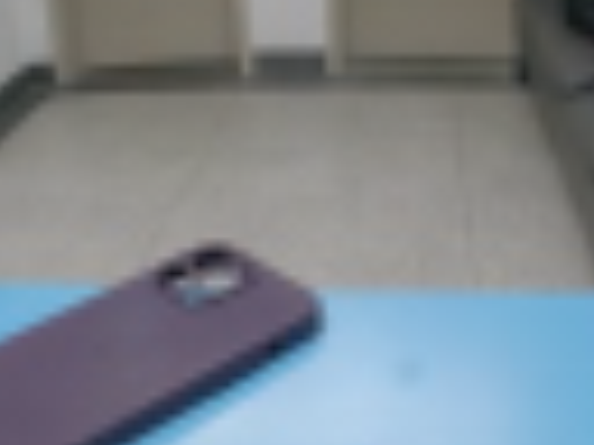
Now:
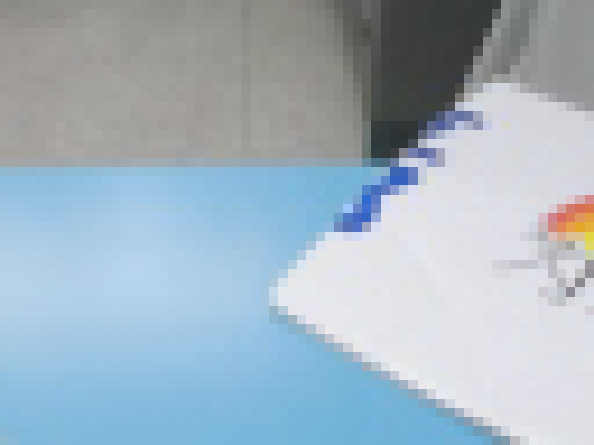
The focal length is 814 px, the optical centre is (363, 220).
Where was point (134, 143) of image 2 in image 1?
[363, 287]
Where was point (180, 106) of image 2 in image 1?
[407, 251]
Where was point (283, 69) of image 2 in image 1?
[506, 215]
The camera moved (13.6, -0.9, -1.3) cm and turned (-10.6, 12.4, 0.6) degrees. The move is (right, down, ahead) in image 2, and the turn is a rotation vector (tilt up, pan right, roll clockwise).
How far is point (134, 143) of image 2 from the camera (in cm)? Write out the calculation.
Same point in image 1: (363, 287)
Lens distortion: too large to triangulate
Depth by eye ≈ 191.6 cm
